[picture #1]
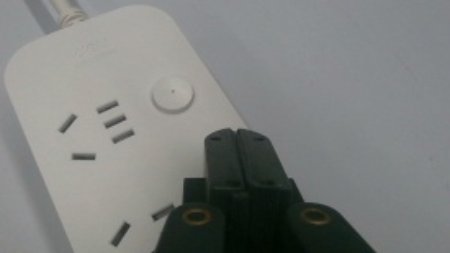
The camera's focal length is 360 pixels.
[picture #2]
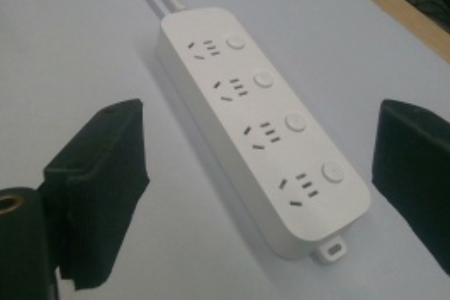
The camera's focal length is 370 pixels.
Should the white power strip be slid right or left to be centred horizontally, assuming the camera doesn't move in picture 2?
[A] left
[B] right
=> A
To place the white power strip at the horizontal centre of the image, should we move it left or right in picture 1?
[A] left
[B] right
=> B
